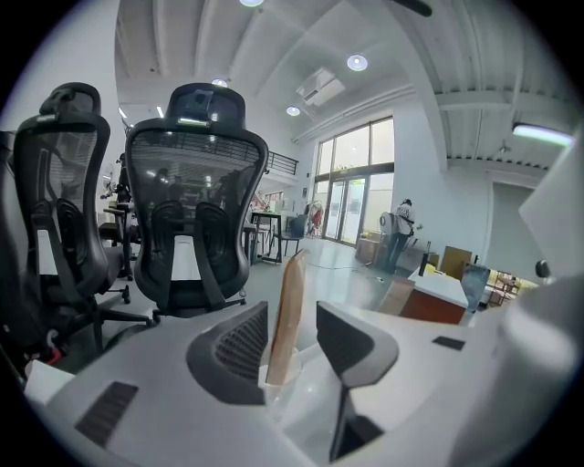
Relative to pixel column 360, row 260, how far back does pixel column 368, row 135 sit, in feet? That's about 2.1 feet.
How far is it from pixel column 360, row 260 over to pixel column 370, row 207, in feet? roughly 5.8 feet
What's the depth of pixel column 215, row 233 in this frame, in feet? It's roughly 1.6 feet from the lens.
